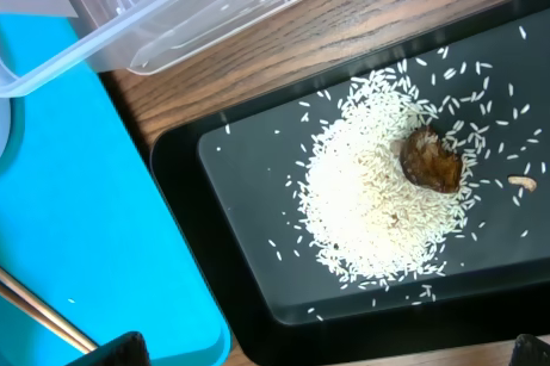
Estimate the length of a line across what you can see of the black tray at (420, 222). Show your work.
Real size ≈ 19.3 cm
Edge pixels: (396, 45), (438, 347)
Size in the image = √((438 - 396)² + (347 - 45)²) = 305 px
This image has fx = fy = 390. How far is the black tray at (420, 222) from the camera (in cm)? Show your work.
Distance from the camera = focal length · real size / size in the image = 390 · 19.3 / 305 = 24.7 cm
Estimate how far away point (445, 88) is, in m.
0.226
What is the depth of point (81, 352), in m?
0.381
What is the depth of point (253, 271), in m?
0.304
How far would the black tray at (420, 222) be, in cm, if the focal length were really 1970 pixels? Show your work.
Distance from the camera = focal length · real size / size in the image = 1970 · 19.3 / 305 = 124.7 cm
